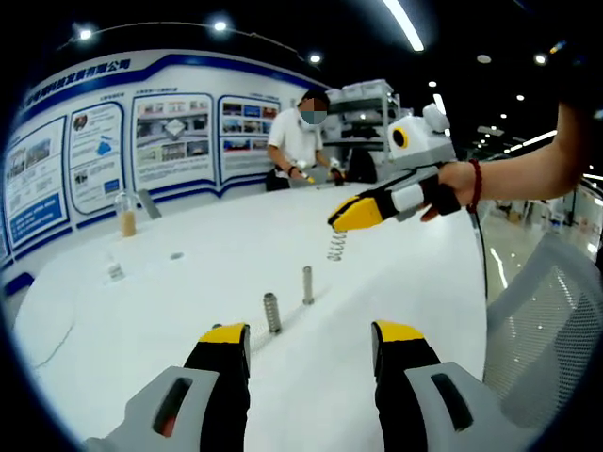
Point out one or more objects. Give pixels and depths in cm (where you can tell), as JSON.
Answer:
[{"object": "held spring", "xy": [336, 247]}, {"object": "sprung pin", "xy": [271, 314], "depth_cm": 21.3}, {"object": "bare pin", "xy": [308, 285], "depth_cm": 26.6}]

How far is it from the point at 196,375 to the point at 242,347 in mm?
30

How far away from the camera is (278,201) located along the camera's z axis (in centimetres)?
101.3

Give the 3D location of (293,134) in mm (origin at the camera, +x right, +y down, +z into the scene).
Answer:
(-103, -758, 1439)

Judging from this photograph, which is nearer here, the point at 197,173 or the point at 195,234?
the point at 195,234

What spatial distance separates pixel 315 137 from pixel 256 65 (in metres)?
1.671

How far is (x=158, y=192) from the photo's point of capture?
1.611 metres

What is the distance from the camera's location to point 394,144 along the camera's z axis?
0.722 feet

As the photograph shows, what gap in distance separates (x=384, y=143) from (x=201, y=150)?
2037mm

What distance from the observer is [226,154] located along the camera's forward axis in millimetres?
2099

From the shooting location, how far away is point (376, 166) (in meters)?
2.333

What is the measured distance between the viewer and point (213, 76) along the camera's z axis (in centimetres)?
161.6

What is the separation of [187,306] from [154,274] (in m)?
0.166

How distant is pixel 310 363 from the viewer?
7.04 inches

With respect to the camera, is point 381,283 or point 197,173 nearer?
point 381,283

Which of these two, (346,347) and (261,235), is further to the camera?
(261,235)

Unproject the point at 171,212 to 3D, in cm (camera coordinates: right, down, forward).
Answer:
(-144.5, -19.7, 177.2)

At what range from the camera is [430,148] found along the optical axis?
6.82 inches
